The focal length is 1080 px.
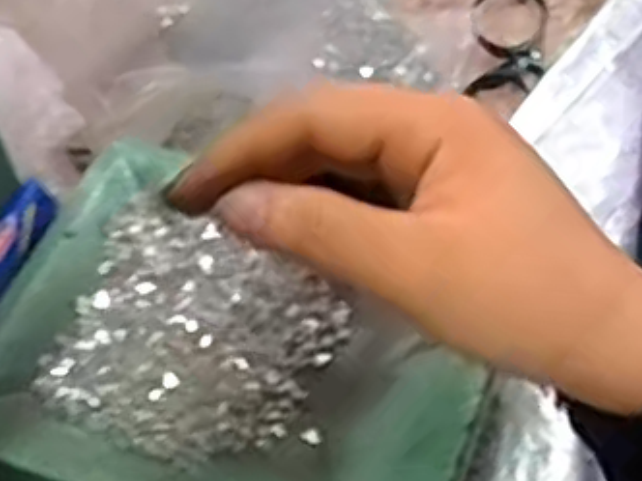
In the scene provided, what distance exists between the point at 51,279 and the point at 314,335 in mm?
113

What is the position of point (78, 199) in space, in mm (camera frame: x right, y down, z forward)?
(-106, -18, 474)

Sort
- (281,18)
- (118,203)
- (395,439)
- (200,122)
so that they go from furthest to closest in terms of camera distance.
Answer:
(281,18)
(200,122)
(118,203)
(395,439)

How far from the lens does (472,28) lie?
63.9cm

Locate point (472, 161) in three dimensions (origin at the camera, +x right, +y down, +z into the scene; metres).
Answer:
(0.043, -0.023, 0.307)

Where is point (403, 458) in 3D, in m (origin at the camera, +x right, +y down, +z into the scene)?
(0.030, 0.080, 0.393)

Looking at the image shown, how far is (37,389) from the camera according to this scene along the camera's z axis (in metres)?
0.423

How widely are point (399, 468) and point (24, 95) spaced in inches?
9.89

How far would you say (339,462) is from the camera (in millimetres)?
400

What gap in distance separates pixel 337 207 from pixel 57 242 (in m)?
0.201

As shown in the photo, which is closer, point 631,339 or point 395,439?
point 631,339

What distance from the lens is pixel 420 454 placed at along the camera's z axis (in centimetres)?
39.2

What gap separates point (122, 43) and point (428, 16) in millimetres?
204

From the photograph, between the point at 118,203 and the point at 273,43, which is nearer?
the point at 118,203

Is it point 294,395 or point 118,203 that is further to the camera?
point 118,203

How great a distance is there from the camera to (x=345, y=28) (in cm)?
62.4

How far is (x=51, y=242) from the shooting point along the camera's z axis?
461 millimetres

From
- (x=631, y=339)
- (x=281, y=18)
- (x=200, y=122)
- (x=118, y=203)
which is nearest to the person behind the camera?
(x=631, y=339)

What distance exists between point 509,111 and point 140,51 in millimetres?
207

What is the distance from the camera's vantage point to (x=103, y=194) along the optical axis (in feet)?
1.560

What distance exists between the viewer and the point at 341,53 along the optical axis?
2.035 ft

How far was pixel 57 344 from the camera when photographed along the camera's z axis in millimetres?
433

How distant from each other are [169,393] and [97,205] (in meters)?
0.100
